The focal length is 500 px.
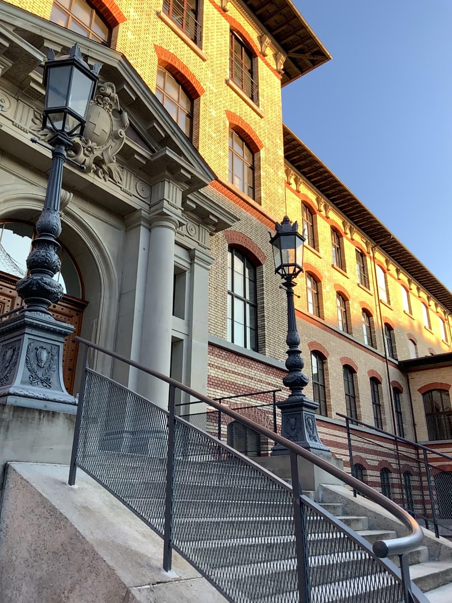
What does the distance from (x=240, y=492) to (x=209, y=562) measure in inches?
15.3

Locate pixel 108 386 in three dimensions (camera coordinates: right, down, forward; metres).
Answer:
(-0.81, 0.63, 3.47)

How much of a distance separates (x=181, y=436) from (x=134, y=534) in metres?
0.64

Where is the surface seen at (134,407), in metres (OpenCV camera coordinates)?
(-0.58, 0.71, 3.17)

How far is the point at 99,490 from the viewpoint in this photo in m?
3.31

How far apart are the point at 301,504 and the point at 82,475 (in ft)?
6.43

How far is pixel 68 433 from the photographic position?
3805mm

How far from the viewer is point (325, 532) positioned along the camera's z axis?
190 cm

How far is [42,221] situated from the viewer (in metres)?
4.59

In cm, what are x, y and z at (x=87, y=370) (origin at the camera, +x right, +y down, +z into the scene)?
(-101, 55, 368)

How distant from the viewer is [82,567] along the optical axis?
8.66 feet

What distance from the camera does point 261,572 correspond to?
6.98 feet

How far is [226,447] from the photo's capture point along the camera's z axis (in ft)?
8.17

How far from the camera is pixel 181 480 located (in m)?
2.72

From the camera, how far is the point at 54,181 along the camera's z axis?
187 inches
